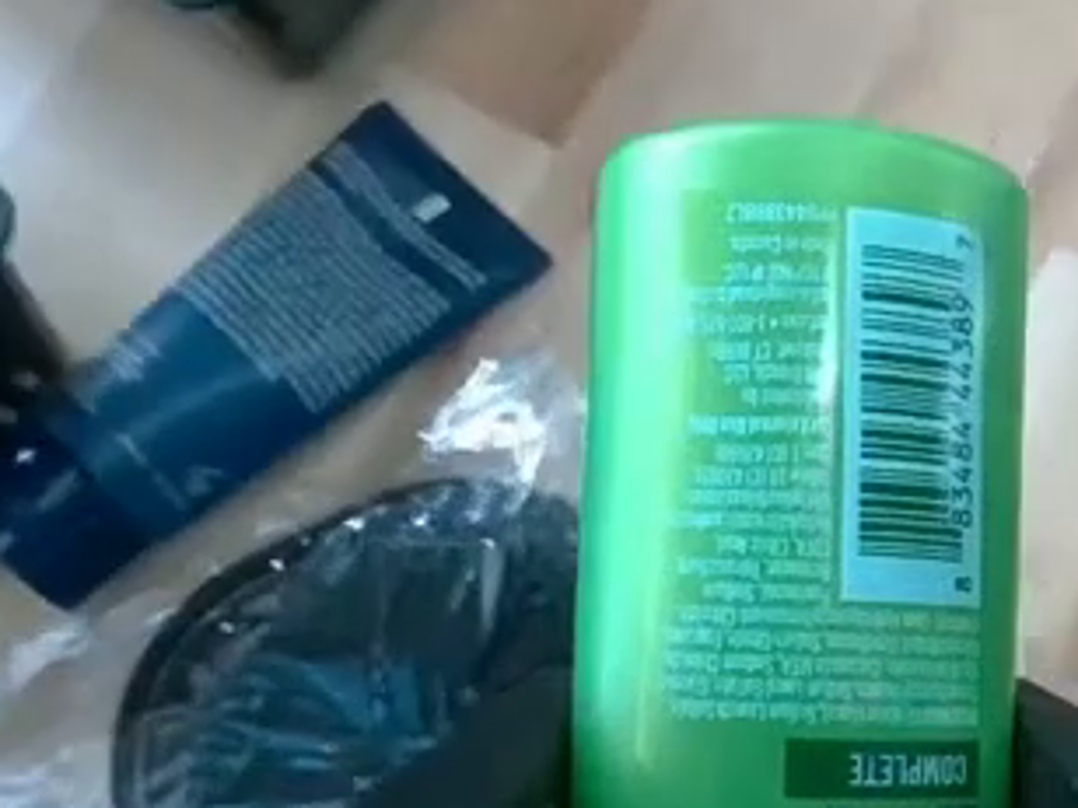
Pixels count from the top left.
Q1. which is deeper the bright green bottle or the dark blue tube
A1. the dark blue tube

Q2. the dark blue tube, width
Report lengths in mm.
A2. about 33 mm

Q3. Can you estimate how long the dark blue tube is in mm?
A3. about 100 mm

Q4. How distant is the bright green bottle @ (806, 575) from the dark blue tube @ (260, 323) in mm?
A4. about 136 mm

